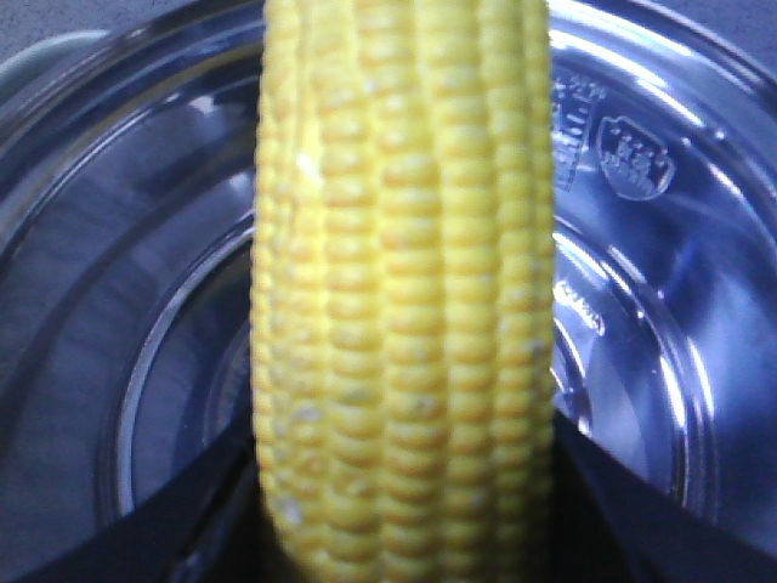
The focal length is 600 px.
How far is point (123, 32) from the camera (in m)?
0.181
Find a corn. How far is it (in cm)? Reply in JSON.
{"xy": [403, 327], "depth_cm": 7.2}
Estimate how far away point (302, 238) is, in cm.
7.6
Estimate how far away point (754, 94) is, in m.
0.155
